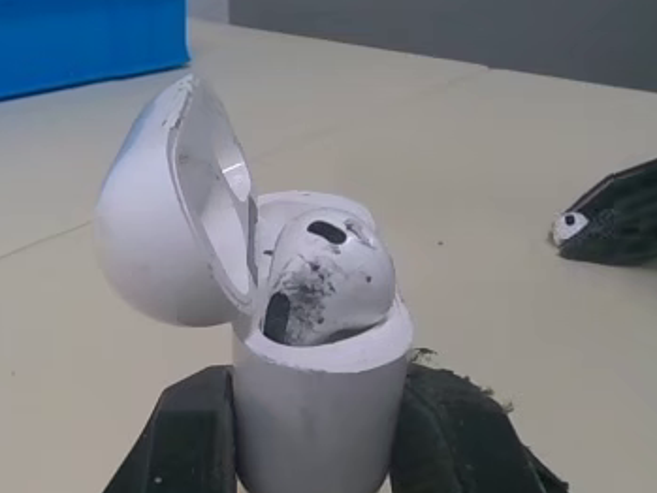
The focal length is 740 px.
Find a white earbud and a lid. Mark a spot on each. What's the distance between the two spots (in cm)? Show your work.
White earbud: pixel (330, 292), depth ≈ 7.6 cm
Lid: pixel (174, 221), depth ≈ 7.6 cm
Difference across the image ≈ 1.8 cm
Depth difference = 7.6 - 7.6 = 0.0 cm
Distance = √(difference across the image² + depth difference²) = √(1.8² + 0.0²) = 1.8 cm
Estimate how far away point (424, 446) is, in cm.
7.6
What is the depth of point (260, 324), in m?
0.078
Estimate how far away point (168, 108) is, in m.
0.084
